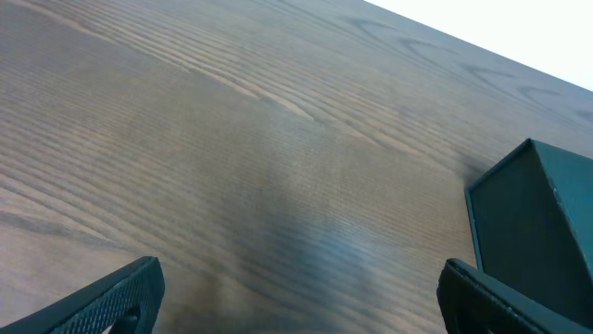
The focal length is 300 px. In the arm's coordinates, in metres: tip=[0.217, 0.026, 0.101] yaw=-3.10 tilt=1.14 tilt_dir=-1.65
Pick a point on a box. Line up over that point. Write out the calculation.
Box: pixel (530, 198)
Going straight down, the gripper lands: below the image
Offset right in the image ≈ 0.194 m
Offset up in the image ≈ 0.089 m
Image right, in the arm's axes = (cos(yaw), sin(yaw)) = (cos(-3.10), sin(-3.10)) = (-0.999, -0.042)
Image up, in the arm's axes = (-sin(yaw), cos(yaw)) = (0.042, -0.999)
Move = offset right × image right + offset up × image up = 0.194 × (-0.999, -0.042) + 0.089 × (0.042, -0.999) = (-0.190, -0.097) m
New position = tip + move = (0.217, 0.026) + (-0.190, -0.097) = (0.027, -0.071) m
Length of the move = √((-0.190)² + (-0.097)²) = 0.213 m
Lined up before the move (within 0.02 m)? 0.213 ≥ 0.02, so no
